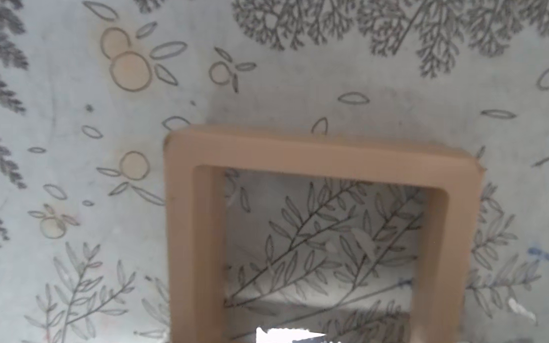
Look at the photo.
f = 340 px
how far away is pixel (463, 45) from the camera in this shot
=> 3.0 in.
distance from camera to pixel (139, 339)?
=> 4.6 in.
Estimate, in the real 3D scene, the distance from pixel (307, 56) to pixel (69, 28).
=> 2.5 in.
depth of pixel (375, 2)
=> 3.2 in.
